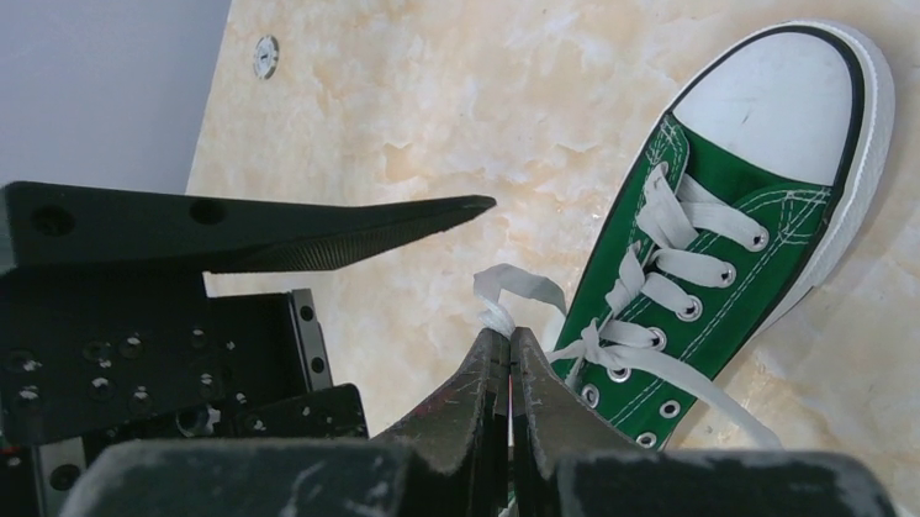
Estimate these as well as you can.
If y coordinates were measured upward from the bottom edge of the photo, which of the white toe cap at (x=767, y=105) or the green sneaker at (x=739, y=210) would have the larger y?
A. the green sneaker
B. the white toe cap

B. the white toe cap

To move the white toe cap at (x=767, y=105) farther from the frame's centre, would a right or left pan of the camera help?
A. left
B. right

A. left

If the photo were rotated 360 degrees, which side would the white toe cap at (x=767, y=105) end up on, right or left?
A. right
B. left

A. right

